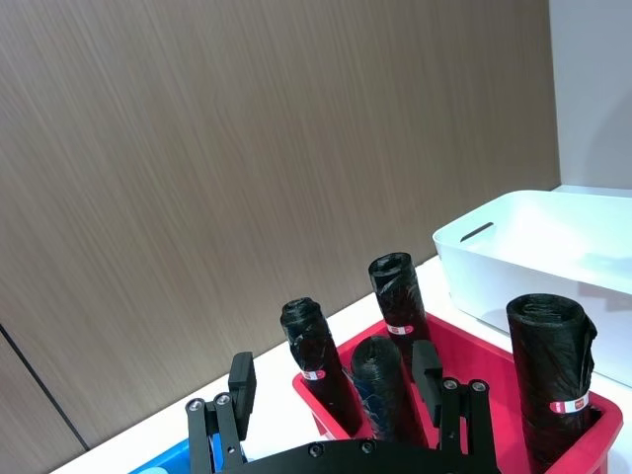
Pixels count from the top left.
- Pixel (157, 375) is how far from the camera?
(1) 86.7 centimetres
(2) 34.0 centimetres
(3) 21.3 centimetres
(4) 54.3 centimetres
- (4)
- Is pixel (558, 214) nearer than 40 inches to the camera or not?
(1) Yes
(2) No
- (1)
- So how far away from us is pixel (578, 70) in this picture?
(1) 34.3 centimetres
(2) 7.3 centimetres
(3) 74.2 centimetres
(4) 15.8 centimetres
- (3)
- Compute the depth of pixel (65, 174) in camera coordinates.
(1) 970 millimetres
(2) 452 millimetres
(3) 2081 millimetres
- (2)
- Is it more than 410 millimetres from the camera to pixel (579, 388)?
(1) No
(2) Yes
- (1)
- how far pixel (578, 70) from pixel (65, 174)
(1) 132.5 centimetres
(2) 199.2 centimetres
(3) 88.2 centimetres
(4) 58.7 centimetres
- (3)
